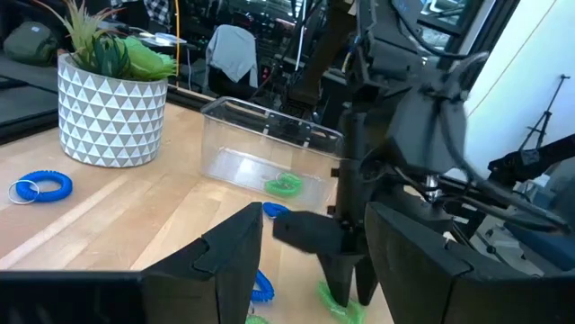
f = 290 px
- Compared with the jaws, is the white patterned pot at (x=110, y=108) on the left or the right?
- left
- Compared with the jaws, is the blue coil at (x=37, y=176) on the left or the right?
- left
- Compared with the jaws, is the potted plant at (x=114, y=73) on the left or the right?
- left
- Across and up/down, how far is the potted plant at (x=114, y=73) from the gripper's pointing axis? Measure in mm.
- 230 millimetres left and 40 millimetres up
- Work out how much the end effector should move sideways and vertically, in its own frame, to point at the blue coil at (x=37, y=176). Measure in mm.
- 302 millimetres left and 70 millimetres down
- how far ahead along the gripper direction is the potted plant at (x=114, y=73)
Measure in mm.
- 280 millimetres
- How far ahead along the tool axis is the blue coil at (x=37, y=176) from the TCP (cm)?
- 21.0 centimetres
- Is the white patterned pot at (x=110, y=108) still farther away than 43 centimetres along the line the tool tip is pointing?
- no
